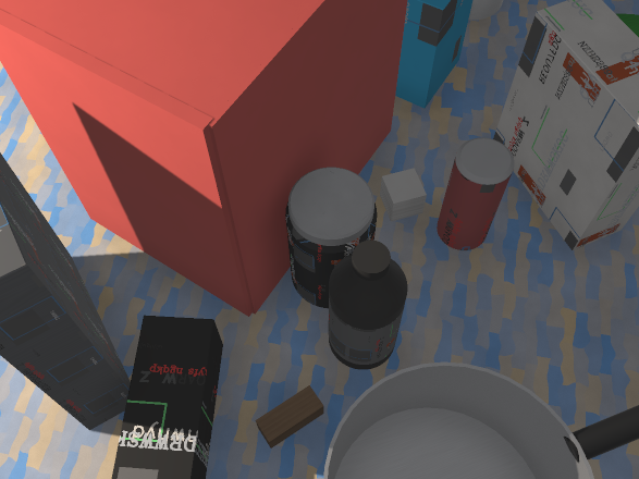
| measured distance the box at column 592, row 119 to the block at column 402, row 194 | 19.9 cm |
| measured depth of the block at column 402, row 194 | 73.8 cm |
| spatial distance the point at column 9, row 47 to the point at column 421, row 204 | 43.8 cm |
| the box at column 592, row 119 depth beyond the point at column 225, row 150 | 15.4 cm |
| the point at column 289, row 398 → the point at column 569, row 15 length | 43.6 cm |
